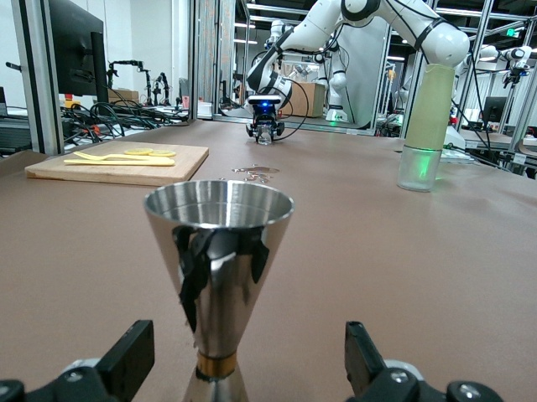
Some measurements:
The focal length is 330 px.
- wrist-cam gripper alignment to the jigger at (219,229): 3mm left, 63mm up.
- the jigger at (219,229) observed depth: 81mm.
